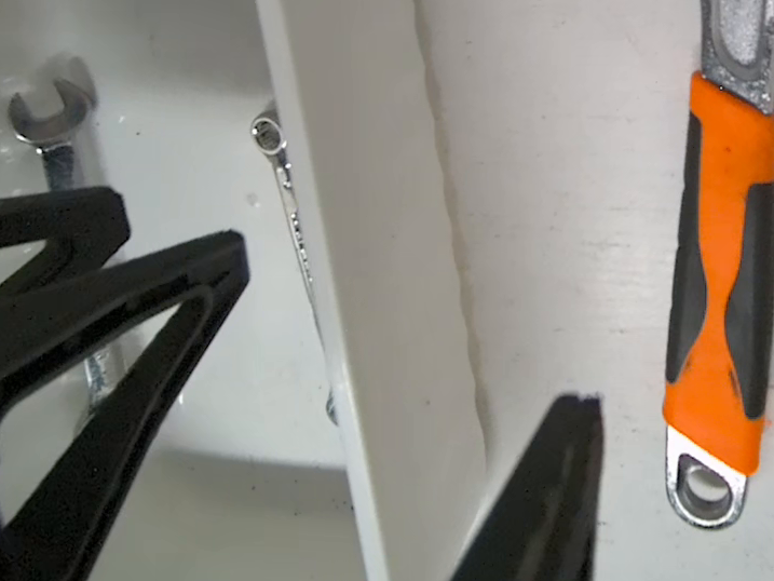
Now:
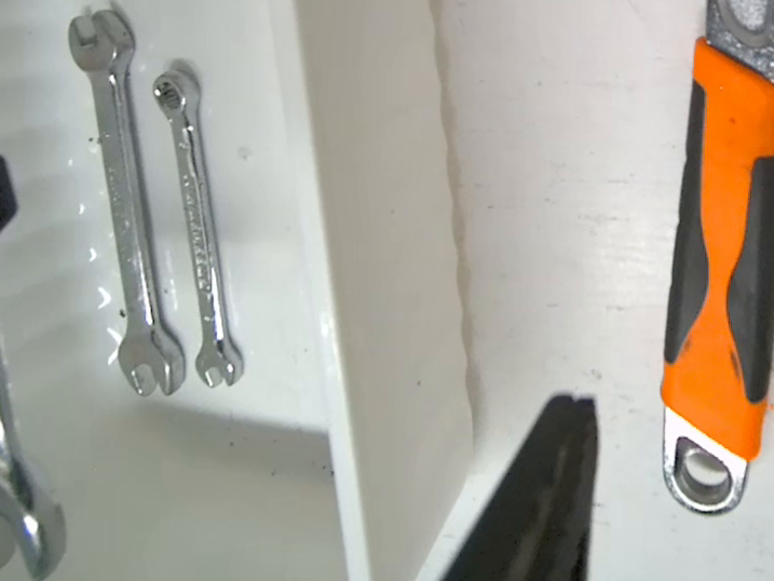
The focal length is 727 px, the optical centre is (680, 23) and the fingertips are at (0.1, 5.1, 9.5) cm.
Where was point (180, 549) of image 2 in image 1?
out of view
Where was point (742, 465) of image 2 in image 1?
[741, 480]
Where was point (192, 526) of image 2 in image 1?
[211, 565]
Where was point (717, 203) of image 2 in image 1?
[714, 228]
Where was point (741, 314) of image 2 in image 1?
[738, 334]
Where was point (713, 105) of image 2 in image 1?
[709, 135]
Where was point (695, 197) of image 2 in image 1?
[693, 222]
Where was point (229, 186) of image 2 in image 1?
[240, 230]
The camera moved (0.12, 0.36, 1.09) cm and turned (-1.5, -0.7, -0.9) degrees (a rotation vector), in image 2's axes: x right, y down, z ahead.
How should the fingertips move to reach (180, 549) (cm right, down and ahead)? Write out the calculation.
Same point in image 1: out of view, so can't triangulate
Depth ≈ 22.8 cm
Right of the camera ≈ -15.8 cm
Down from the camera ≈ 15.4 cm
From the fingertips = (right, down, depth) - fingertips = (-15.8, 15.4, 22.8) - (0.1, 5.1, 9.5) = (-15.9, 10.3, 13.3) cm
Would the fingertips close on that exact spot? no
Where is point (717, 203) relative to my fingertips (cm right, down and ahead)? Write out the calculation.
Same point in image 1: (714, 228)
Lens distortion: small
With the camera's turn undone = (714, 228) rotated by (1.5, 0.7, 0.9) degrees = (720, 208)
Shift in y = 208 - 203 = 5 px, too small to triangulate
Depth ≈ 17.4 cm
Right of the camera ≈ 0.9 cm
Down from the camera ≈ 4.0 cm
From the fingertips = (right, down, depth) - fingertips = (0.9, 4.0, 17.4) - (0.1, 5.1, 9.5) = (0.8, -1.1, 7.9) cm
Would the fingertips close on that exact spot? no
